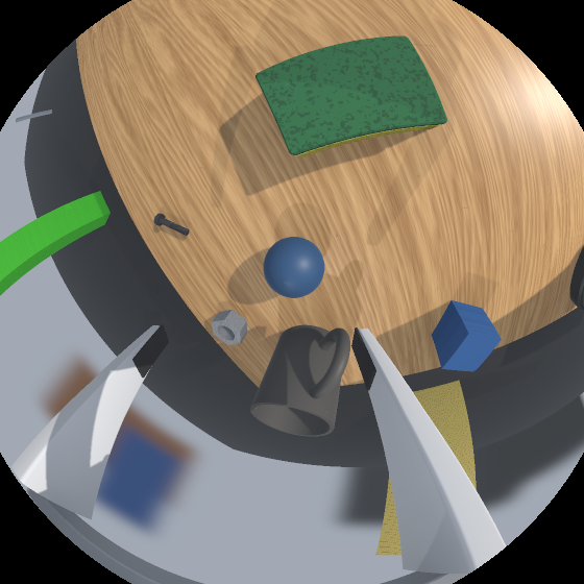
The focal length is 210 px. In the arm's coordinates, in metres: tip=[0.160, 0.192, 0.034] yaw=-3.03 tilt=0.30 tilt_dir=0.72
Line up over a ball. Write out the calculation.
Ball: at (293, 267)
Where the gripper would land: (286, 276)
Error right in the picture ≈ 0.015 m
Error up in the picture ≈ 0.028 m
Picture right, in the arm's axes = (cos(yaw), sin(yaw)) = (cos(-3.03), sin(-3.03)) = (-0.994, -0.111)
Picture up, in the arm's axes = (-sin(yaw), cos(yaw)) = (0.111, -0.994)
Move = error right · picture right + error up · picture up = 0.015 · (-0.994, -0.111) + 0.028 · (0.111, -0.994) = (-0.012, -0.029) m
Goal = tip + move = (0.160, 0.192) + (-0.012, -0.029) = (0.148, 0.163) m
Length of the move = √((-0.012)² + (-0.029)²) = 0.031 m
Already lined up (within 0.02 m)? 0.031 ≥ 0.02, so no
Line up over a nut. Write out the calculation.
Nut: at (233, 323)
Where the gripper would land: (286, 276)
Error right in the picture ≈ -0.050 m
Error up in the picture ≈ -0.051 m
Picture right, in the arm's axes = (cos(yaw), sin(yaw)) = (cos(-3.03), sin(-3.03)) = (-0.994, -0.111)
Picture up, in the arm's axes = (-sin(yaw), cos(yaw)) = (0.111, -0.994)
Move = error right · picture right + error up · picture up = -0.050 · (-0.994, -0.111) + (-0.051) · (0.111, -0.994) = (0.044, 0.056) m
Goal = tip + move = (0.160, 0.192) + (0.044, 0.056) = (0.204, 0.248) m
Length of the move = √(0.044² + 0.056²) = 0.071 m
Already lined up (within 0.02 m)? 0.071 ≥ 0.02, so no
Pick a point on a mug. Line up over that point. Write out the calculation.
Mug: at (297, 379)
Where the gripper would land: (286, 276)
Error right in the picture ≈ 0.023 m
Error up in the picture ≈ -0.048 m
Picture right, in the arm's axes = (cos(yaw), sin(yaw)) = (cos(-3.03), sin(-3.03)) = (-0.994, -0.111)
Picture up, in the arm's axes = (-sin(yaw), cos(yaw)) = (0.111, -0.994)
Move = error right · picture right + error up · picture up = 0.023 · (-0.994, -0.111) + (-0.048) · (0.111, -0.994) = (-0.028, 0.045) m
Goal = tip + move = (0.160, 0.192) + (-0.028, 0.045) = (0.132, 0.237) m
Length of the move = √((-0.028)² + 0.045²) = 0.053 m
Already lined up (within 0.02 m)? 0.053 ≥ 0.02, so no
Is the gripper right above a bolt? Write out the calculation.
Bolt: at (176, 226)
Where the gripper would land: (286, 276)
Error right in the picture ≈ -0.096 m
Error up in the picture ≈ 0.042 m
Picture right, in the arm's axes = (cos(yaw), sin(yaw)) = (cos(-3.03), sin(-3.03)) = (-0.994, -0.111)
Picture up, in the arm's axes = (-sin(yaw), cos(yaw)) = (0.111, -0.994)
Move = error right · picture right + error up · picture up = -0.096 · (-0.994, -0.111) + 0.042 · (0.111, -0.994) = (0.100, -0.031) m
Goal = tip + move = (0.160, 0.192) + (0.100, -0.031) = (0.260, 0.161) m
Length of the move = √(0.100² + (-0.031)²) = 0.105 m
Lined up (within 0.02 m)? 0.105 ≥ 0.02, so no
